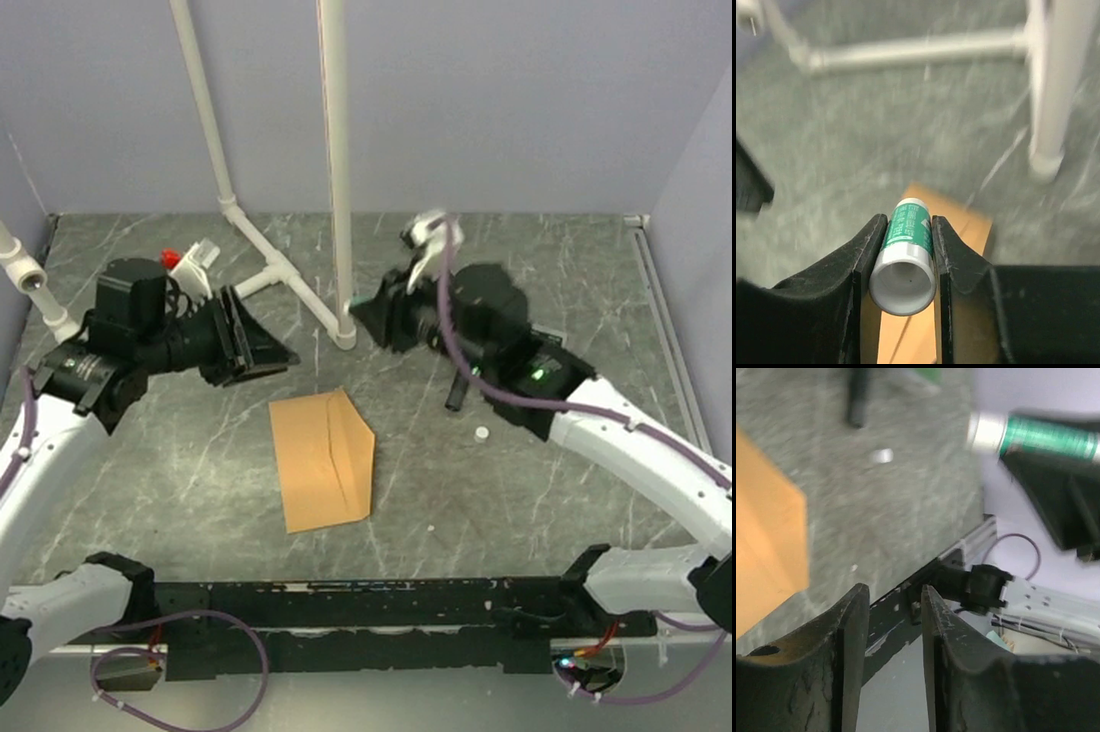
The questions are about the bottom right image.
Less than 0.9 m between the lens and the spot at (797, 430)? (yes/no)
yes
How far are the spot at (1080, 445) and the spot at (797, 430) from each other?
0.318 m
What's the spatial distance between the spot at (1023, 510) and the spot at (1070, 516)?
0.655 m
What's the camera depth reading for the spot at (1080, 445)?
Maybe 0.173 m.
